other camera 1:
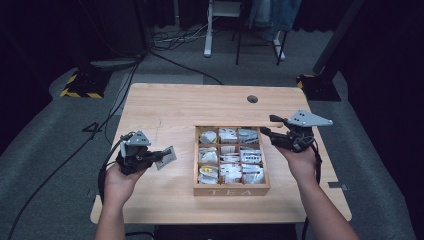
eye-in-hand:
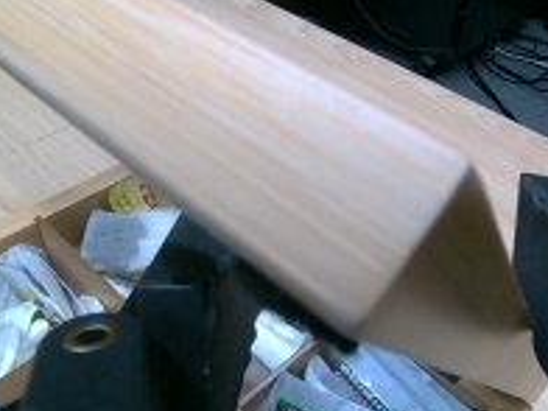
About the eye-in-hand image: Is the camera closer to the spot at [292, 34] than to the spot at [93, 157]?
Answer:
No
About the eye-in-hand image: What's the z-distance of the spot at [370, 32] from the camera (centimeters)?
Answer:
188.8
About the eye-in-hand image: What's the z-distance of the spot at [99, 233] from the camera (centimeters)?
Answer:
30.4
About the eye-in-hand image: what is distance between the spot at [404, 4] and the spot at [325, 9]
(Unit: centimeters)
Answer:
24.5
